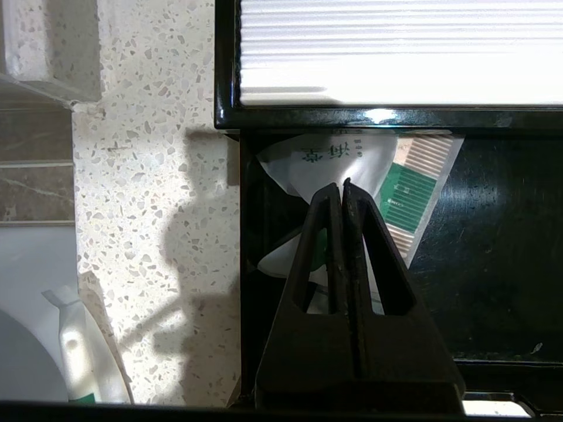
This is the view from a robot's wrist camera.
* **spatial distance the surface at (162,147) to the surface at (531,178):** 19.2 centimetres
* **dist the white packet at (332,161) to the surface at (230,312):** 10.3 centimetres
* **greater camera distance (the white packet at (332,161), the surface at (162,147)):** The surface at (162,147)
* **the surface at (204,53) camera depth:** 21.0 centimetres
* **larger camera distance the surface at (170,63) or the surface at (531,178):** The surface at (170,63)
